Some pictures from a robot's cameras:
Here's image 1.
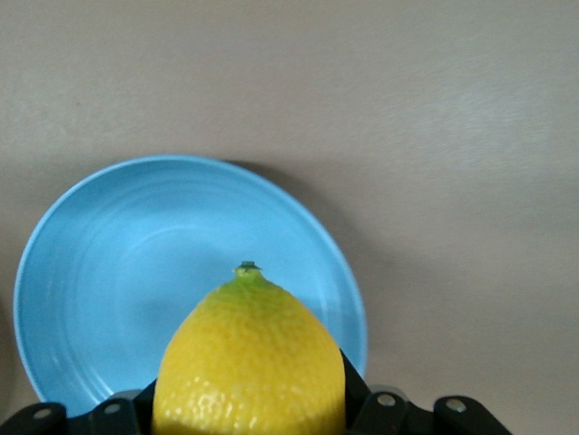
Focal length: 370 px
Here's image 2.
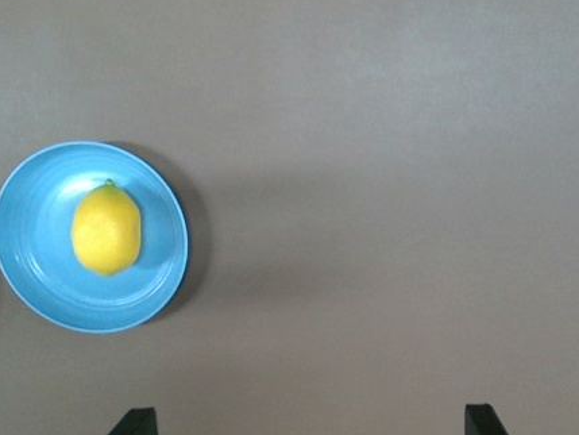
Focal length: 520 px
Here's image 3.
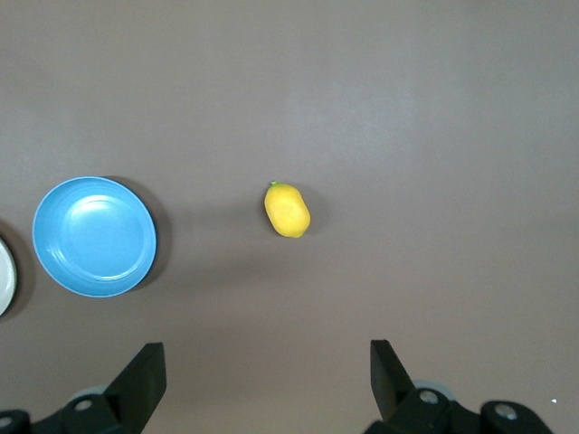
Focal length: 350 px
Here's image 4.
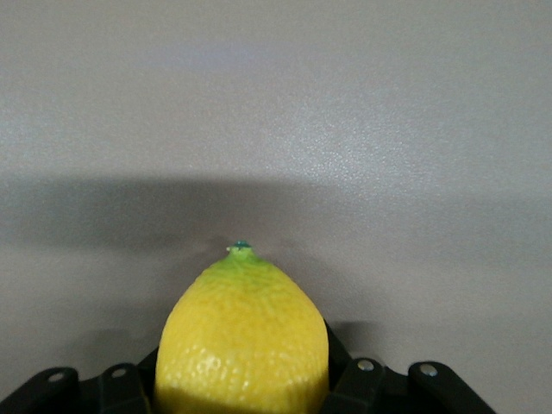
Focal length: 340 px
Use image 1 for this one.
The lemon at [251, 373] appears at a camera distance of 9.5 cm.
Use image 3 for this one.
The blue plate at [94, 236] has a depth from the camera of 57.3 cm.
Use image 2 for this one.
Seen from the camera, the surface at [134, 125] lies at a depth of 55.4 cm.
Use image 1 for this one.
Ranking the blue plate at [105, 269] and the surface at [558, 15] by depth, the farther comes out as the blue plate at [105, 269].
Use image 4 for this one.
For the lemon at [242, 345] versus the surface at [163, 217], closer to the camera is the lemon at [242, 345].
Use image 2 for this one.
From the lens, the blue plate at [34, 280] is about 57.8 cm away.
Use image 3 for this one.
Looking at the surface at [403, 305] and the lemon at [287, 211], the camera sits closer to the lemon at [287, 211].
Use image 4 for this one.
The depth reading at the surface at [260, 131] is 14.4 cm.
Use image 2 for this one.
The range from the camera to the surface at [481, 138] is 51.2 cm.
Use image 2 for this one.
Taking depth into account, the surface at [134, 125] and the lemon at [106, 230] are 11.5 cm apart.
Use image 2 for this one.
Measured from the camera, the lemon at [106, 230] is 50.8 cm away.
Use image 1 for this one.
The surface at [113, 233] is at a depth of 21.2 cm.
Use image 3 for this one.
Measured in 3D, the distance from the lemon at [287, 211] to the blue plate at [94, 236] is 32.7 cm.
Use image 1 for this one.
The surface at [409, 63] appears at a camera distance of 19.2 cm.
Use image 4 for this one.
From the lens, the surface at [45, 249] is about 14.4 cm away.
